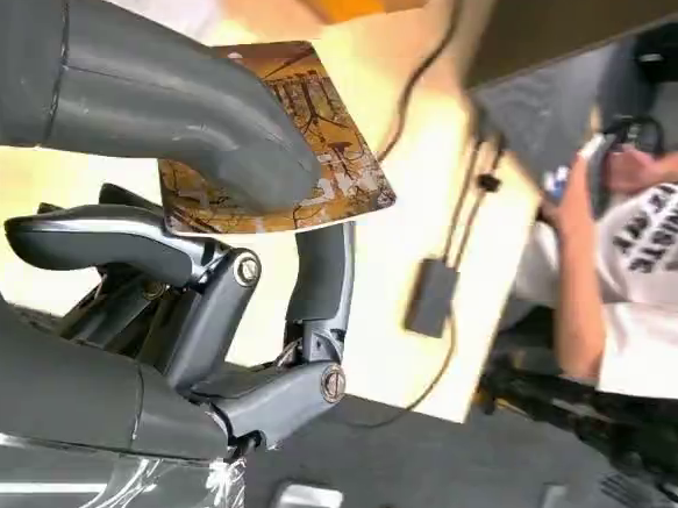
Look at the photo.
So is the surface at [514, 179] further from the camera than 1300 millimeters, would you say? nope
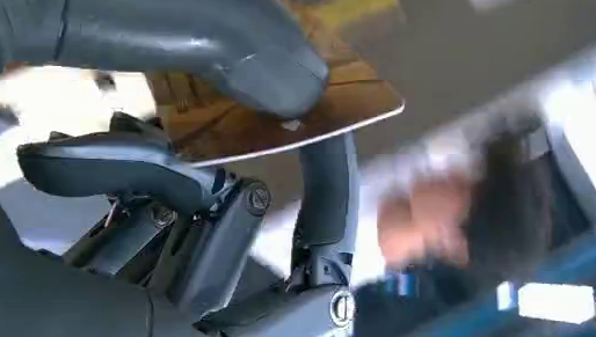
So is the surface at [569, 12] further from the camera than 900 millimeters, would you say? nope
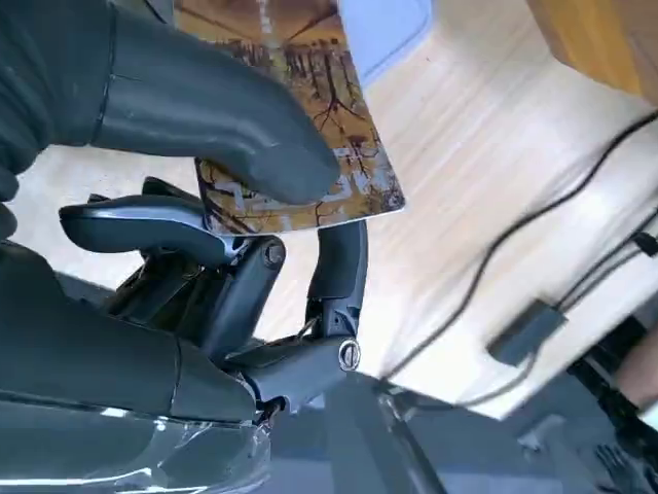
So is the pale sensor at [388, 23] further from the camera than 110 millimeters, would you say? yep
